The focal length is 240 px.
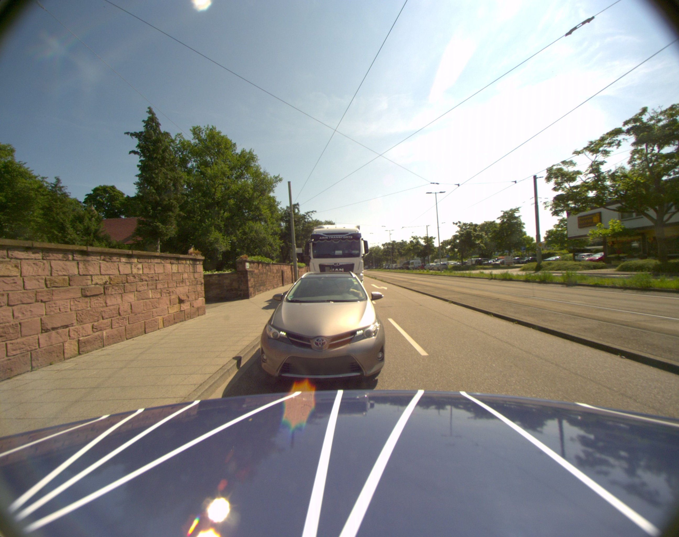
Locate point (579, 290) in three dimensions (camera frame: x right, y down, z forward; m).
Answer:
(10.81, 0.86, 10.79)

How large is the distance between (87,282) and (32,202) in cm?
3381

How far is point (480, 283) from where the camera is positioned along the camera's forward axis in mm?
16785

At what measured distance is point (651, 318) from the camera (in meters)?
5.85

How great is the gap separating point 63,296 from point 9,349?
952 millimetres

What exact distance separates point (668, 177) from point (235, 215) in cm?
4043

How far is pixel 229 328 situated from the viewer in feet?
21.7

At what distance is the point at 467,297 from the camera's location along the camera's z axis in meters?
11.0

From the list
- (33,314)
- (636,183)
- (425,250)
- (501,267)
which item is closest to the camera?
(33,314)

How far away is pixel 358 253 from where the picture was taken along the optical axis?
10505 mm

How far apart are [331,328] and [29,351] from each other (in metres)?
4.55

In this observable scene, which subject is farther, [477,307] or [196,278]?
[477,307]

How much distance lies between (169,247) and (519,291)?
3262 cm

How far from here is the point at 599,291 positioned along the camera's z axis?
999 centimetres

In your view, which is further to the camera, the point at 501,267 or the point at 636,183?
the point at 501,267

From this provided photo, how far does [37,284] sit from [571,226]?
42.3 m

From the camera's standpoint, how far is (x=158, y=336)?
5944 mm

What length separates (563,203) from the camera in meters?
18.6

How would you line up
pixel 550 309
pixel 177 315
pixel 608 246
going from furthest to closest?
pixel 608 246 → pixel 550 309 → pixel 177 315

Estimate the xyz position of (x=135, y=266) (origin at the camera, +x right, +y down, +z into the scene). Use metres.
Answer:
(-4.72, -0.11, 5.49)

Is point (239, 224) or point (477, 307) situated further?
point (239, 224)

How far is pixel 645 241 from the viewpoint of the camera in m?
23.9

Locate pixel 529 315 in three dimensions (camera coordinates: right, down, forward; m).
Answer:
(5.48, 1.28, 6.95)
